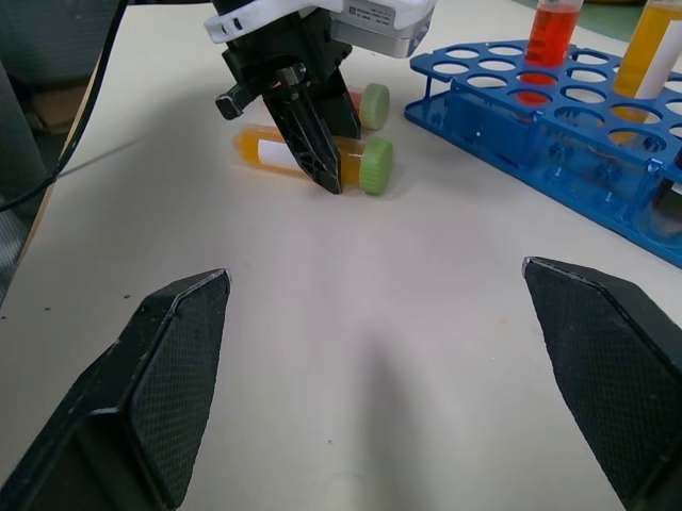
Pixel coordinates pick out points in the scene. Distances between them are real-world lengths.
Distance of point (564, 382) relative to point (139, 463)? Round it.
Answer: 8 cm
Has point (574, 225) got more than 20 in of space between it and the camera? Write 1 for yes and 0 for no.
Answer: 0
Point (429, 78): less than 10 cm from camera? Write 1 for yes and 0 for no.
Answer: 0
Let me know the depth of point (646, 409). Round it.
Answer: 6 cm
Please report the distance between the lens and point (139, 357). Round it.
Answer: 6 cm
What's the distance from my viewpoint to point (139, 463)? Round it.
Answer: 6 cm
